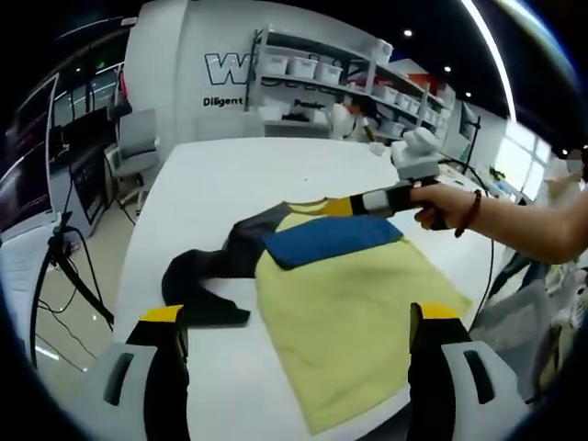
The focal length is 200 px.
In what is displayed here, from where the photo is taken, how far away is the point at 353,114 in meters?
1.606

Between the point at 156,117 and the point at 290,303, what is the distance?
245.0cm

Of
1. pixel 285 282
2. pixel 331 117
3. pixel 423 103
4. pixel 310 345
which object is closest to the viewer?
pixel 310 345

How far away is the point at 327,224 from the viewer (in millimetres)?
409

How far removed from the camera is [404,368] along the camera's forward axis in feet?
0.577

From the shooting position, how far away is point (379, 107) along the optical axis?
3.003m

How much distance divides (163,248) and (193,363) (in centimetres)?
21.9

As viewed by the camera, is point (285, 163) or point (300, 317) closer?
point (300, 317)

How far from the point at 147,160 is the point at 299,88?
219.6 cm

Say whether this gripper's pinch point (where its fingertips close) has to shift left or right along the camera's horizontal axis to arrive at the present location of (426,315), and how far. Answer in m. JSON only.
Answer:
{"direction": "right", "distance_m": 0.064}

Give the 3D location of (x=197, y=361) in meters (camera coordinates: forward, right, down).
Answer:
(0.164, -0.122, 0.169)

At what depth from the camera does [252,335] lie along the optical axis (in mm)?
210

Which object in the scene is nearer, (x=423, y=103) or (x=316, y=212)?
(x=316, y=212)

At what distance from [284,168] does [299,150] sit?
0.280m

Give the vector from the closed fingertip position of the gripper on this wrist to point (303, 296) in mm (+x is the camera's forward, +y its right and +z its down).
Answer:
(145, 10, 60)

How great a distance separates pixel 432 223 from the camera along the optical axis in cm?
23.7

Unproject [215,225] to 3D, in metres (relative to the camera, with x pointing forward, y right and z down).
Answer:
(0.372, -0.169, 0.011)

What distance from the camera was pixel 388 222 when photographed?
451 mm

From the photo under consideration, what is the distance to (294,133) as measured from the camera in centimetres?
253.7

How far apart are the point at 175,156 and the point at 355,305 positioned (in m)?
0.839

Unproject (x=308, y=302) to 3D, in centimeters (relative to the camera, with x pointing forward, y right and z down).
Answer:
(26.2, 1.4, 11.8)

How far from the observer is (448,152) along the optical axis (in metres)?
3.642

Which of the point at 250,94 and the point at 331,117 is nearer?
the point at 331,117

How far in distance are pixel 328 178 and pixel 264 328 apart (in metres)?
0.521

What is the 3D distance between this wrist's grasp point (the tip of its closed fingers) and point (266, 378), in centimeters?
14.1

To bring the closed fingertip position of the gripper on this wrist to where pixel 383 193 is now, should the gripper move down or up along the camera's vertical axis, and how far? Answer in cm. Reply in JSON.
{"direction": "up", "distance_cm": 8.8}

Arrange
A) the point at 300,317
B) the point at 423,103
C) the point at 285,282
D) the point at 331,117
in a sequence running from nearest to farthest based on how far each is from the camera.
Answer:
the point at 300,317
the point at 285,282
the point at 331,117
the point at 423,103
